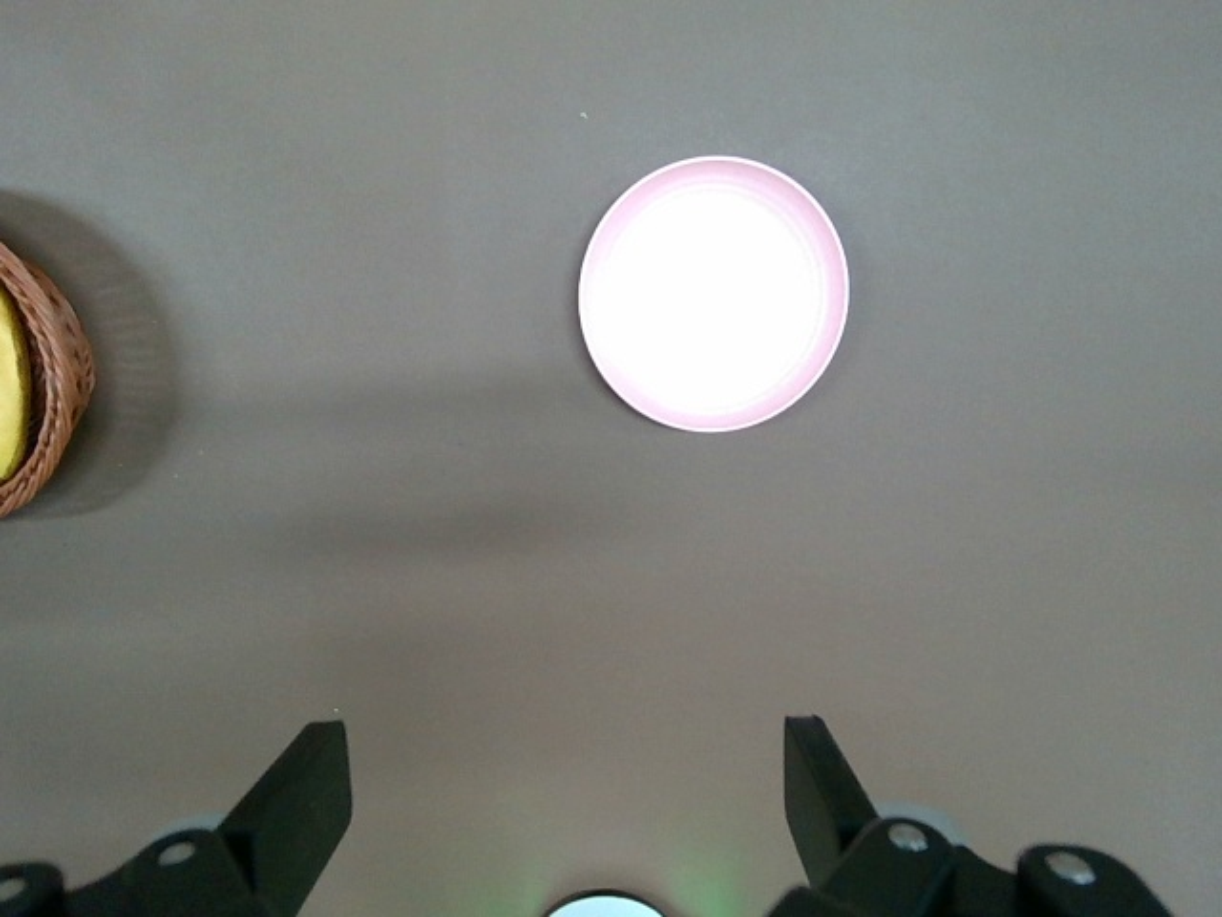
<question>the pink plate located at (715, 272), width
A. 38.8 cm
B. 76.3 cm
C. 19.7 cm</question>
<answer>C</answer>
